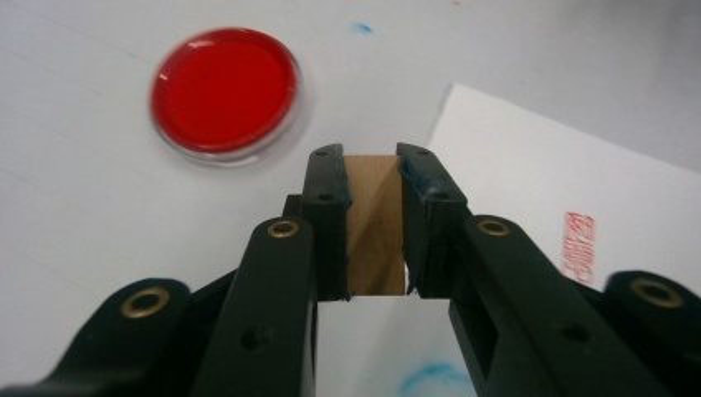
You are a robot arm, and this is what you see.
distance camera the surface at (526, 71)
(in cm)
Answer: approx. 19.9 centimetres
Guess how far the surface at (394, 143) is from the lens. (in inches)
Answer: approx. 7.4 inches
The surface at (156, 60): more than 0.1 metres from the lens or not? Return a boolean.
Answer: true
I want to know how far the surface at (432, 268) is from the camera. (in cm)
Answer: approx. 8.6 centimetres
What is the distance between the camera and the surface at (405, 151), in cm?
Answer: approx. 10.3 centimetres
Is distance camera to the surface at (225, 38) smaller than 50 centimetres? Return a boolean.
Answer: true
